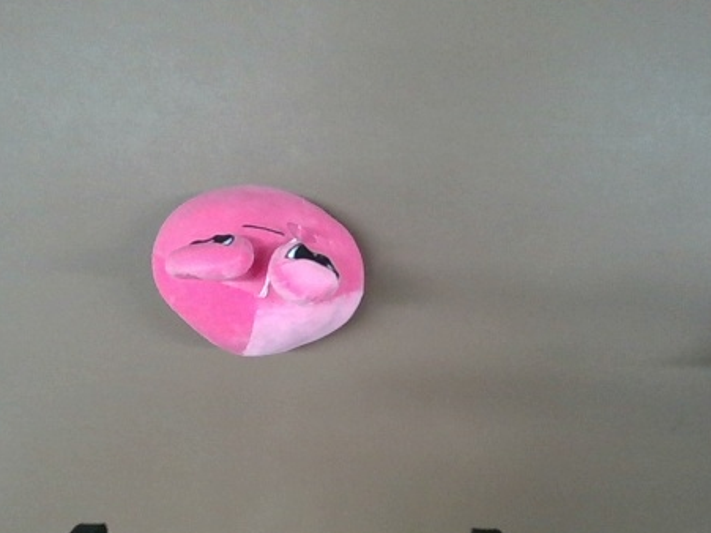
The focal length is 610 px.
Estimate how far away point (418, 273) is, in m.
0.601
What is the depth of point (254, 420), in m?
0.648
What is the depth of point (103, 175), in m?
0.594
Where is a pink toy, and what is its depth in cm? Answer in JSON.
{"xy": [254, 265], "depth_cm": 45.3}
